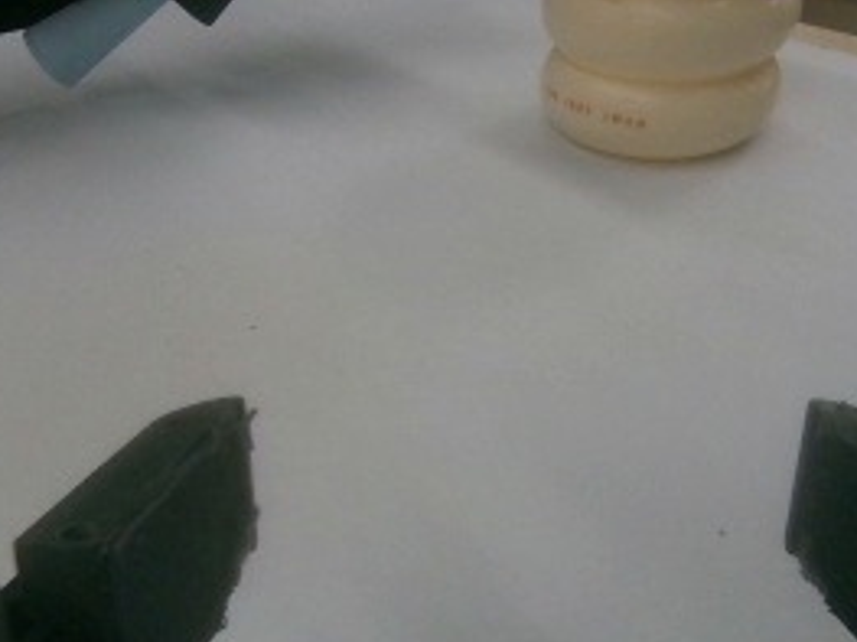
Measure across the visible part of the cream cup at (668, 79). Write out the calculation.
Actual size ≈ 9.6 cm
Endpoints: (542, 79), (777, 79)
Size in the image = 777 - 542 = 235 px
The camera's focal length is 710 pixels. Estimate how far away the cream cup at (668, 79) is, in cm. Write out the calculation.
Distance from the camera = focal length · actual size / size in the image = 710 · 9.6 / 235 = 29.0 cm
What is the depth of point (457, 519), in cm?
17.3
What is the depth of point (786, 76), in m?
0.367
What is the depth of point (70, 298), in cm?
24.8
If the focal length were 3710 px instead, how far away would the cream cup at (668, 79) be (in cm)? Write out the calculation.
Distance from the camera = focal length · actual size / size in the image = 3710 · 9.6 / 235 = 151.6 cm
